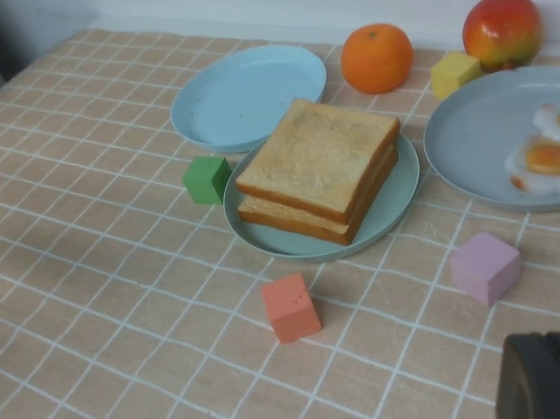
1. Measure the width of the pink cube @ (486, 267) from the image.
1.9 inches
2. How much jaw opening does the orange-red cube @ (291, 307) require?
1.4 inches
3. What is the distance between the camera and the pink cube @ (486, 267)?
16.1 inches
